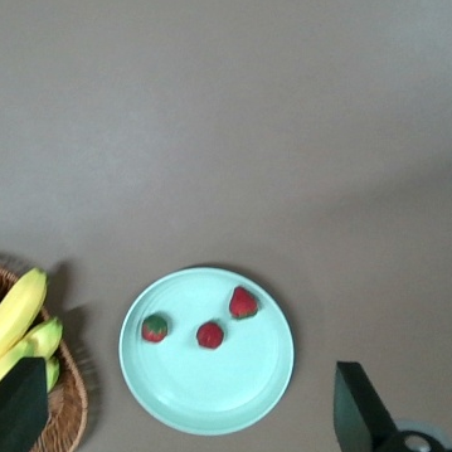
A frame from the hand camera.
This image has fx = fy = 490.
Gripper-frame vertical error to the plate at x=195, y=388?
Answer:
7.6 inches down.
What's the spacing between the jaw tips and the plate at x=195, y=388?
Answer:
17.6 inches.
